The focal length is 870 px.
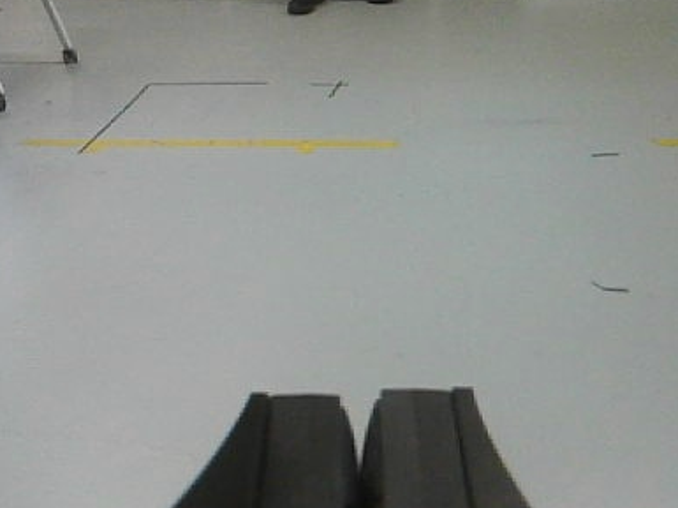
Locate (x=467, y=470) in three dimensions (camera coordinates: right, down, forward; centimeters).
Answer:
(1.7, 2.8, 11.5)

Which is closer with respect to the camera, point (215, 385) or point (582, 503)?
point (582, 503)

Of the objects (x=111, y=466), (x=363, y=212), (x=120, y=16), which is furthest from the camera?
(x=120, y=16)

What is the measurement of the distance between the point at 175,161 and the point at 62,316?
0.72 meters

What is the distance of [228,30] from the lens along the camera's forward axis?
335.8 cm

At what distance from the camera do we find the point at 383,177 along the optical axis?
7.139 feet

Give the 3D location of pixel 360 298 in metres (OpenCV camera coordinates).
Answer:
(0.042, 0.089, 1.724)

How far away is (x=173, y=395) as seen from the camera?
1524 mm

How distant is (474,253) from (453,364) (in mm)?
375

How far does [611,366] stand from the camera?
1.49 m

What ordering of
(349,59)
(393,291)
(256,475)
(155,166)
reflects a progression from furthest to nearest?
(349,59) > (155,166) > (393,291) > (256,475)

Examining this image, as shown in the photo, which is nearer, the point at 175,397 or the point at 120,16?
the point at 175,397

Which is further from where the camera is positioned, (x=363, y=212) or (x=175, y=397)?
(x=363, y=212)

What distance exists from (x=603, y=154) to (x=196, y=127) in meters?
1.16

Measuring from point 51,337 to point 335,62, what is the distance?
1567 mm

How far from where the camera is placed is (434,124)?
2435 mm

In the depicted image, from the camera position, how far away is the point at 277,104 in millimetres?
2655

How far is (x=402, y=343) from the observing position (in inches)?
62.48

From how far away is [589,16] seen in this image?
10.270ft

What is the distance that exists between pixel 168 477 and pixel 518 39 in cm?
214.2

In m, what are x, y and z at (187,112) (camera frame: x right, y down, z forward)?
(-0.464, -0.435, 2.659)

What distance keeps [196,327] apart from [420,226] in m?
0.56

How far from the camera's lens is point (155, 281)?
1847 millimetres
